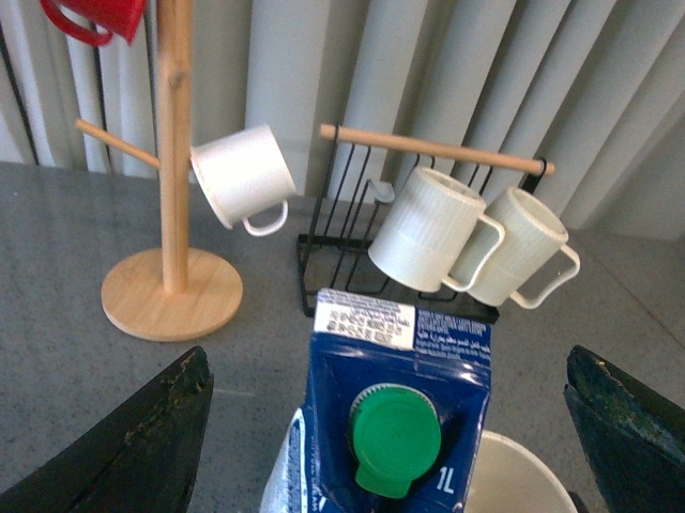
From the camera's view, which side of the small white cup at (244, 176) should you push, left or right, to slide it toward the green cap at (396, 440)?
left
If the two objects were slid sideways until they lined up along the camera's line of sight, which would be blocked from view, the green cap at (396, 440) or the small white cup at (244, 176)?
the small white cup
If you ran a tape measure from the lens to each object, which of the small white cup at (244, 176) or the green cap at (396, 440) would give the larger reading?
the small white cup
Does the small white cup at (244, 176) sit sideways between the green cap at (396, 440) and the image's right edge?
no
If you kept only the pixel columns with index below width / 2, would the wooden mug tree at (172, 290) still be visible?
yes
Going from the bottom of the image toward the top, which do you get to later: the green cap at (396, 440) or the small white cup at (244, 176)?
the small white cup
